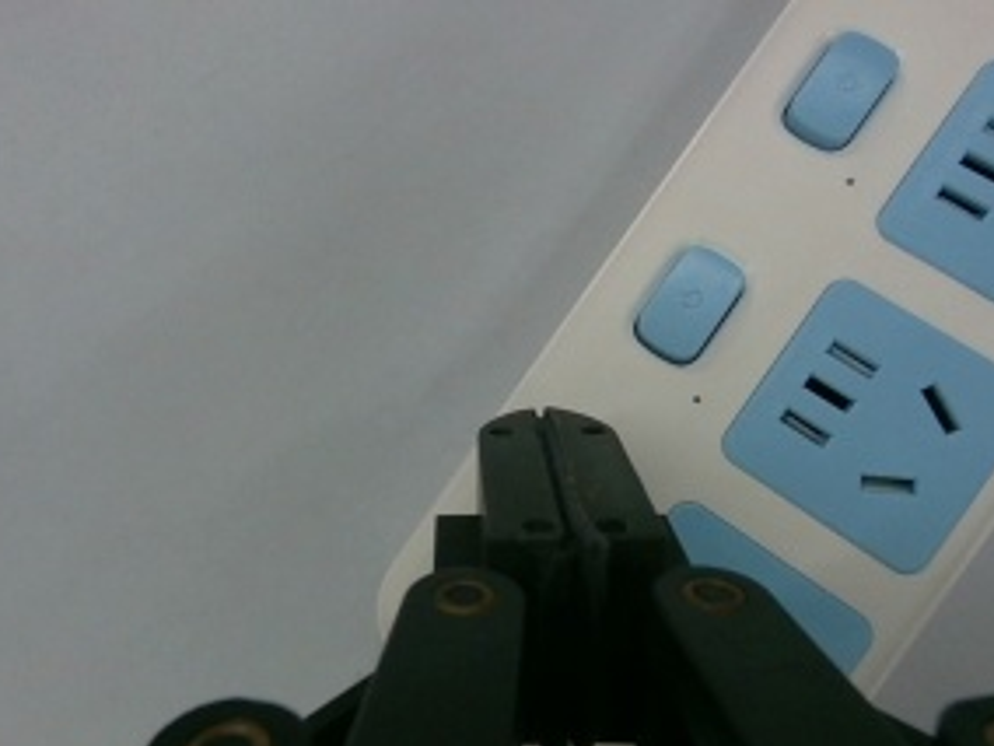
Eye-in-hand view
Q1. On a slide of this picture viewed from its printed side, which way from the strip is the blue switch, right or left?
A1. left

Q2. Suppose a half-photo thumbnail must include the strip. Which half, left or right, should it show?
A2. right

